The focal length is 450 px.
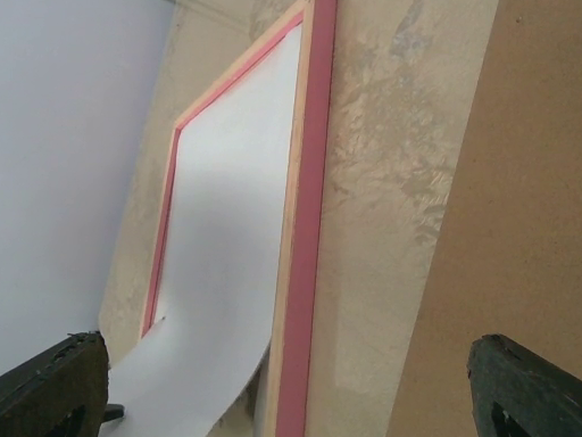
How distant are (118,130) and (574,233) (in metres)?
0.89

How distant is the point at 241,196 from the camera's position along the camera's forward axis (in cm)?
40.1

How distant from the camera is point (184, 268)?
492 millimetres

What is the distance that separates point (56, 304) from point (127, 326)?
0.32m

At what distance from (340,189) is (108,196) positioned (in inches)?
29.36

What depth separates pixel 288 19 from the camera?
1.202 feet

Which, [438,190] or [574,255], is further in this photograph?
[438,190]

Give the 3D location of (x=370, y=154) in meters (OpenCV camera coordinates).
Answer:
(0.048, -0.039, 0.269)

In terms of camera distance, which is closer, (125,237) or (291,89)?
(291,89)

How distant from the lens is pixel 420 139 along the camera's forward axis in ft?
0.78

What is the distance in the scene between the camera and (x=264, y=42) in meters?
0.40

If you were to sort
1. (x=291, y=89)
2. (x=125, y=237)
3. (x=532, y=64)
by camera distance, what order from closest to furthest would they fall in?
(x=532, y=64) < (x=291, y=89) < (x=125, y=237)

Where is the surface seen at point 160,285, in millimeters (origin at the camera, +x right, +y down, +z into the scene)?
(-162, 82, 553)

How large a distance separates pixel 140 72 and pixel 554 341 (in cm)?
91.5

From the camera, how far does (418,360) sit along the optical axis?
0.21m

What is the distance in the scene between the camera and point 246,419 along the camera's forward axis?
13.06 inches

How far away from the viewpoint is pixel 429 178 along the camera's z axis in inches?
8.89

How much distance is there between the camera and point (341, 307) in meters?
0.26

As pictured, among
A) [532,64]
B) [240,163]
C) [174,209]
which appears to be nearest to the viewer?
[532,64]

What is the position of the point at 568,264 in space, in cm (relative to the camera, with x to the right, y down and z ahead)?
(10.1, 1.7, 16.1)

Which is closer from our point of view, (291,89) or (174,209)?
(291,89)

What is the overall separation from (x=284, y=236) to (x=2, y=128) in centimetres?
75.1

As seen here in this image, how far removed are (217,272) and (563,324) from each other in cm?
30.5
